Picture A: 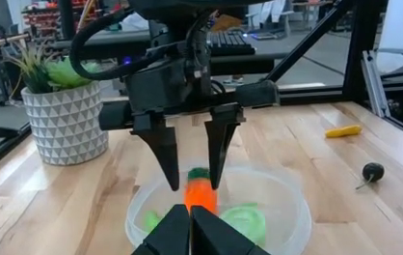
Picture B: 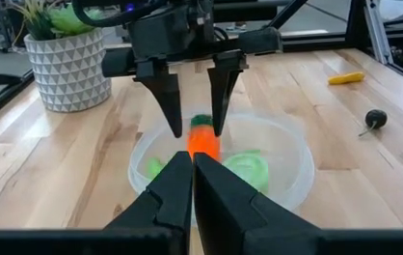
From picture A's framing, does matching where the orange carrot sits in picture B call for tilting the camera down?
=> yes
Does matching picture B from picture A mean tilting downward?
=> yes
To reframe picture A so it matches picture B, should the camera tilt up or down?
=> down
